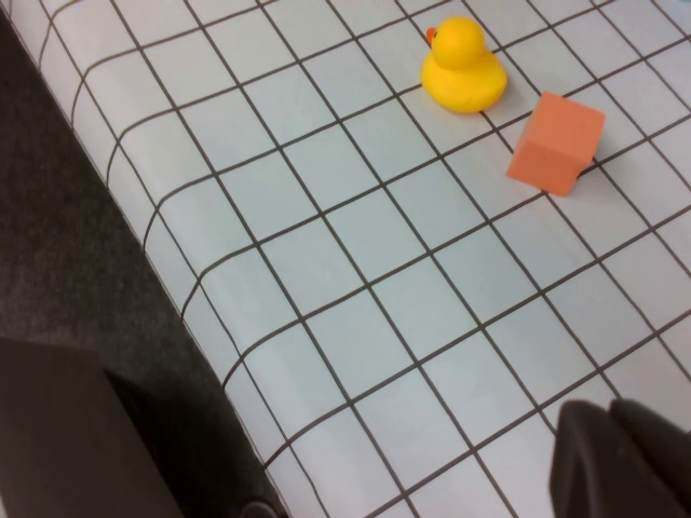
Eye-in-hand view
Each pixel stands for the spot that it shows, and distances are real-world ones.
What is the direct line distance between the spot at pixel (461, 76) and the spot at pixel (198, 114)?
15.5 cm
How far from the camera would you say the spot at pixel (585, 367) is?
34.3 cm
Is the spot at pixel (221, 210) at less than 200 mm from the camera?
nope
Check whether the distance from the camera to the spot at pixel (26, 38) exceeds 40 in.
nope
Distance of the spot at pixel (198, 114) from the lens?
38.2 cm
